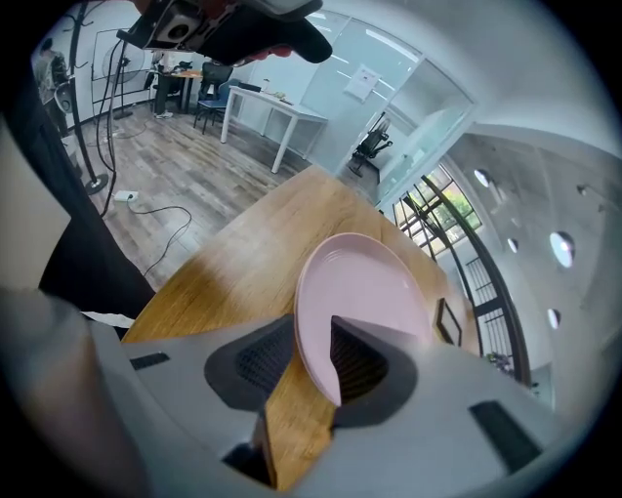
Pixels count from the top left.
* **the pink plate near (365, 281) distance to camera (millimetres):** 229
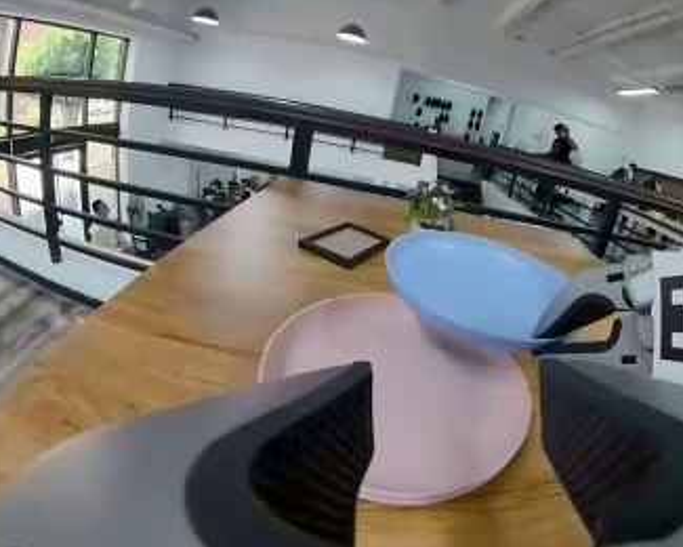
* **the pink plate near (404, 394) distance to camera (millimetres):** 310
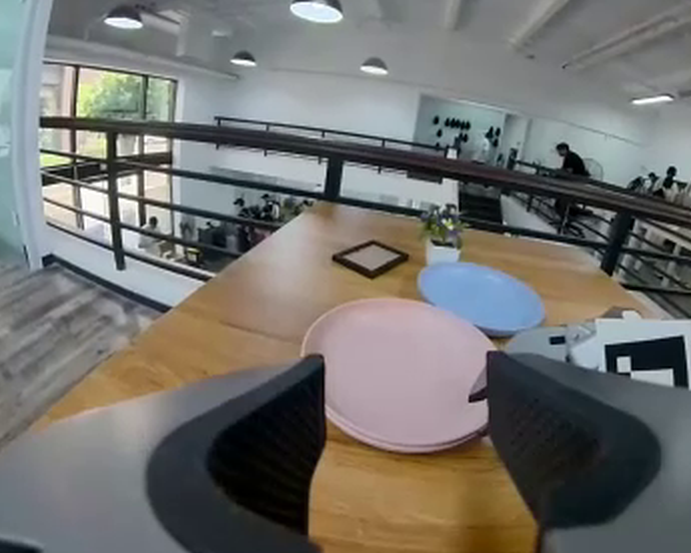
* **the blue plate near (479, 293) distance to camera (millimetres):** 576
